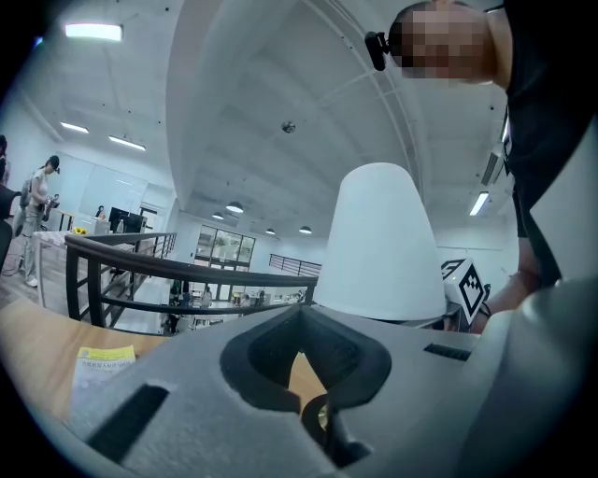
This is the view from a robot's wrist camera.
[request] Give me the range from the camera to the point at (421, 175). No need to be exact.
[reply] roughly 9 feet
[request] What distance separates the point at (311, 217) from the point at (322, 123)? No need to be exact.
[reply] roughly 16 feet
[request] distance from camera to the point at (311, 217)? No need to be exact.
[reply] roughly 24 feet
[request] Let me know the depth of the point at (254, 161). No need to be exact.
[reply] roughly 13 feet
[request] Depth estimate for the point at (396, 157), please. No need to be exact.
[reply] roughly 9 feet
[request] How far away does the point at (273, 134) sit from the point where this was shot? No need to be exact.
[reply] roughly 9 feet
